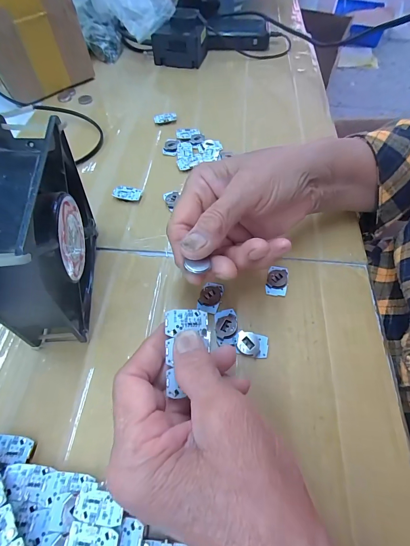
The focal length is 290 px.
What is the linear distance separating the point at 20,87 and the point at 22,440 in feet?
1.42

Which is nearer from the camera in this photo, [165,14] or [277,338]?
[277,338]

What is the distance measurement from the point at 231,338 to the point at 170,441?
10.2 cm

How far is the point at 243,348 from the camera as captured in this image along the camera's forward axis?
0.721 ft

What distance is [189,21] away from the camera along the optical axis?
434mm

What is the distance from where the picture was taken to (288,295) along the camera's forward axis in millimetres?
247

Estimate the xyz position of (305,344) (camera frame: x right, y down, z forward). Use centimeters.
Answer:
(8.0, 5.7, 22.6)

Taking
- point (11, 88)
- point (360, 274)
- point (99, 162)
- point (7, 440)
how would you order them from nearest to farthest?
point (7, 440) → point (360, 274) → point (99, 162) → point (11, 88)

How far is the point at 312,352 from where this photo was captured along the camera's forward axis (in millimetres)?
223

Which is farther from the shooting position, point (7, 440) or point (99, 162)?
point (99, 162)

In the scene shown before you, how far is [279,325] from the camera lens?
236 mm

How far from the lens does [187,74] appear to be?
1.540 ft

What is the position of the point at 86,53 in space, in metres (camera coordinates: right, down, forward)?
(-0.173, -0.322, 0.418)

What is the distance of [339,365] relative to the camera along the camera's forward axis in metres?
0.22

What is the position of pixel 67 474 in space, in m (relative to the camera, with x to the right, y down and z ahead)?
(-0.086, 0.126, 0.179)

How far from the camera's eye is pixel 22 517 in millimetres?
167

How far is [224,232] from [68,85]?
1.308 feet

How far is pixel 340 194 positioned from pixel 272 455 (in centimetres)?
21.2

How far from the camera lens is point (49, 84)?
40.5 centimetres

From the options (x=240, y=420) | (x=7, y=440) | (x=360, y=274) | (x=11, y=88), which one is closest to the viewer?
(x=240, y=420)

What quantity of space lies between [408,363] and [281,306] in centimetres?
9.5

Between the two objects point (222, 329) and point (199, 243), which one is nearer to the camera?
point (199, 243)

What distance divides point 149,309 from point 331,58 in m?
1.42
